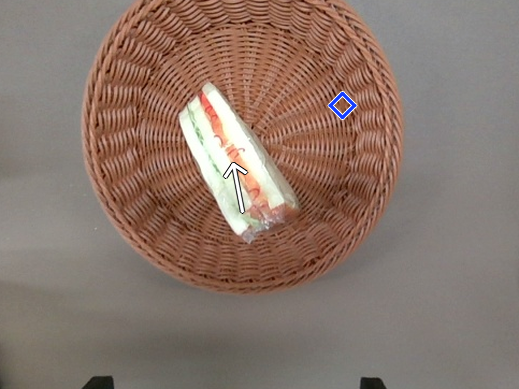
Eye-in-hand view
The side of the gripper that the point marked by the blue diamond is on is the right.
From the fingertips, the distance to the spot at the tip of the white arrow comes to 0.219 metres.
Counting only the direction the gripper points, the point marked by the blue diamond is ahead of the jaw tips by 0.272 metres.
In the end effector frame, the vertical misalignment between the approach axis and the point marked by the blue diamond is 0.150 metres up.
